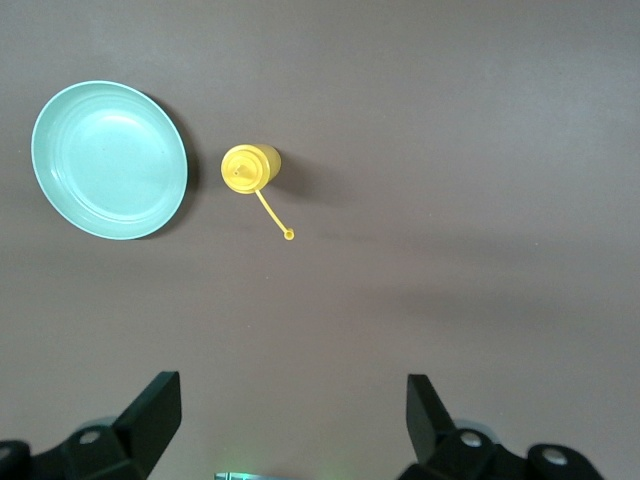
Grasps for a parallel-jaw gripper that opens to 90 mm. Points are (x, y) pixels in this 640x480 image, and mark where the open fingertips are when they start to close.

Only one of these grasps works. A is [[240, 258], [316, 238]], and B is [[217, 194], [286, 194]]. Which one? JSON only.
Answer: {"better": "B", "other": "slips"}

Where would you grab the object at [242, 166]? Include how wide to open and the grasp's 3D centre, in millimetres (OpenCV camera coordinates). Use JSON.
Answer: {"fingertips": [[209, 177], [288, 168]], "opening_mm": 81, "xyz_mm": [-74, -69, 389]}

